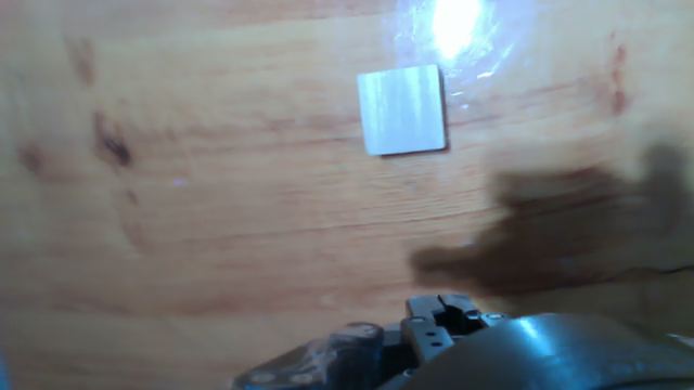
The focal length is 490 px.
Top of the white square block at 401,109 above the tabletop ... 0.059 m
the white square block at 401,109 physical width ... 0.058 m
